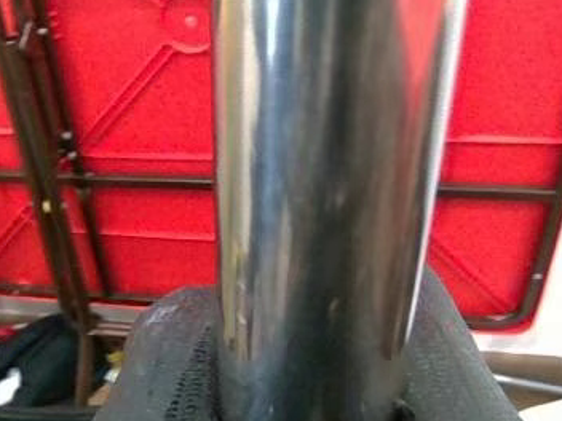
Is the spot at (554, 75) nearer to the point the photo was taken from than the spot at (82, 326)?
Yes
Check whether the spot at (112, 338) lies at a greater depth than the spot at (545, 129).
Yes
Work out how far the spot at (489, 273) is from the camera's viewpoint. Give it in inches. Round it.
34 inches
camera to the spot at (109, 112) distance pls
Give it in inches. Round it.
30 inches
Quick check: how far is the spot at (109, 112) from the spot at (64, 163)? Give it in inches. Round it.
4 inches
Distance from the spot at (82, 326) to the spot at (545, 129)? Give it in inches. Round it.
25 inches
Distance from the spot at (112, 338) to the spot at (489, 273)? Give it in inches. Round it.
22 inches
